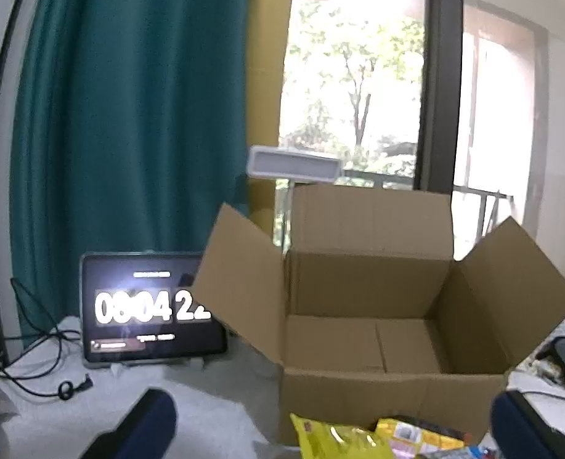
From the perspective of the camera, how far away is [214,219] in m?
0.616

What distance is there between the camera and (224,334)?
0.608 m

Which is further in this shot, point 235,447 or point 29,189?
point 29,189

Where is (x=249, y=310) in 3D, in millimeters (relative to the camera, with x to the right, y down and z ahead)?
(-35, 84, 387)

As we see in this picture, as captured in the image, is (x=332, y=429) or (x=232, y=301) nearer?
(x=332, y=429)

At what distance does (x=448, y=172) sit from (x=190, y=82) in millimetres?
531

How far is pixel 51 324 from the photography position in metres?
0.609

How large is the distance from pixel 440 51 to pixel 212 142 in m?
0.513

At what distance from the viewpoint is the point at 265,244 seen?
51.8 cm

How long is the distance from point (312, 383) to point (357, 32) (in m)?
0.734

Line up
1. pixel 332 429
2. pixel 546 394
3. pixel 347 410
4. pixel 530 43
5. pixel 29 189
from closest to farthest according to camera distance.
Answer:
pixel 332 429 < pixel 347 410 < pixel 546 394 < pixel 29 189 < pixel 530 43

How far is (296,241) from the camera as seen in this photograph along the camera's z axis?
56.3cm

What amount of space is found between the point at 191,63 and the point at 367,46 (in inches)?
15.91

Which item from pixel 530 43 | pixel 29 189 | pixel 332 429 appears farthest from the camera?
pixel 530 43

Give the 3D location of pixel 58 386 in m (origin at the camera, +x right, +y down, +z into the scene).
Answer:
(-0.314, 0.196, 0.419)

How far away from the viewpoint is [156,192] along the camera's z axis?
627mm

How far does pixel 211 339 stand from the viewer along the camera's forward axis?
0.597 metres

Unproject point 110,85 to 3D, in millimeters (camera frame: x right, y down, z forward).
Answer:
(-286, -243, 549)

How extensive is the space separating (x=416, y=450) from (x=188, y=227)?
1.624 feet

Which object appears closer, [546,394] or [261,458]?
[261,458]

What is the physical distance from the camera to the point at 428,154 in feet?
2.418

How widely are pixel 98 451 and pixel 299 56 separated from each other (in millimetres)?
824

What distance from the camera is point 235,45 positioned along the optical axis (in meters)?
0.531
